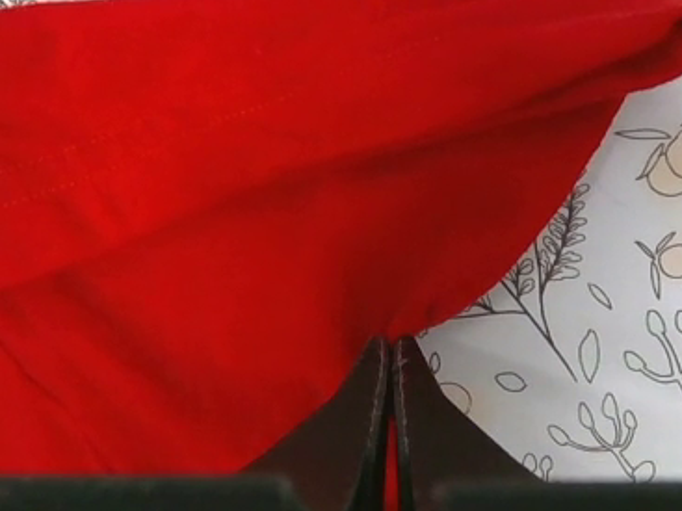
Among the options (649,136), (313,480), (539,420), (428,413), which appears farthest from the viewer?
(539,420)

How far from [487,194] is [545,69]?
0.028m

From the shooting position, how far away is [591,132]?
0.418ft

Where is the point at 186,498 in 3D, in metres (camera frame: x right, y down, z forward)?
(-0.007, 0.011, 0.034)

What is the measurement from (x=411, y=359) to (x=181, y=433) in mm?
67

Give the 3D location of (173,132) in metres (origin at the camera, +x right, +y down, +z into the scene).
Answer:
(-0.032, -0.023, 0.142)

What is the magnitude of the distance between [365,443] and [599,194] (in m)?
0.072

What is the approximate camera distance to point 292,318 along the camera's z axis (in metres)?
0.152

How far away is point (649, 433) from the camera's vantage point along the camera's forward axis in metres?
0.146

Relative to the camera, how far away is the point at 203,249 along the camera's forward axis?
15.2 centimetres

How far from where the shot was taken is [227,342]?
0.157 metres

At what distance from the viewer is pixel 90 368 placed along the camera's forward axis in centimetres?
16.8

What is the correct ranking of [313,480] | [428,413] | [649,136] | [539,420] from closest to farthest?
[313,480] → [428,413] → [649,136] → [539,420]

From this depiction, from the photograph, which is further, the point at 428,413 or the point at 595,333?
the point at 595,333

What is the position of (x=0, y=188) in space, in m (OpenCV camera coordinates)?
(-0.070, -0.014, 0.157)

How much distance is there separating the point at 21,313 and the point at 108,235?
1.35 inches

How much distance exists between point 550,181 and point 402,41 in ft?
0.120

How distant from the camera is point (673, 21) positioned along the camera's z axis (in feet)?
0.354

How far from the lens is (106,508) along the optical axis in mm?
34

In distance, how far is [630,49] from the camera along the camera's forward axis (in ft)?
0.361

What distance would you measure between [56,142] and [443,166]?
0.257ft

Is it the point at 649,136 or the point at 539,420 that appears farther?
the point at 539,420
